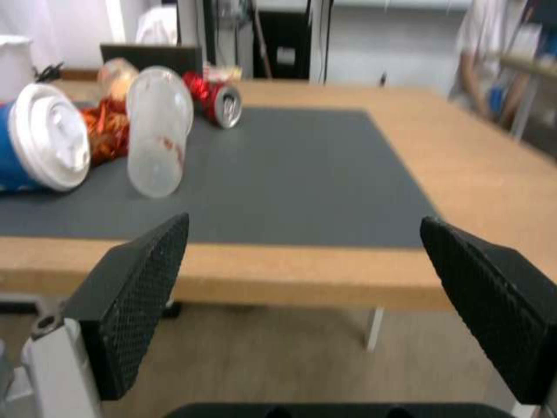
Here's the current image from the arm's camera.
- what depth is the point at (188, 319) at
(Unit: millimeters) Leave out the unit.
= 1157
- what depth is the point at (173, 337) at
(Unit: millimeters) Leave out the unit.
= 1095
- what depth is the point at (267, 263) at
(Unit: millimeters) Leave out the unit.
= 238
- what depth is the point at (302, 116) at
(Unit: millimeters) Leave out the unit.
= 552
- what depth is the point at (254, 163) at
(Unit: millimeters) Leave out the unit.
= 387
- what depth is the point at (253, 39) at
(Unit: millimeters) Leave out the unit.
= 2597
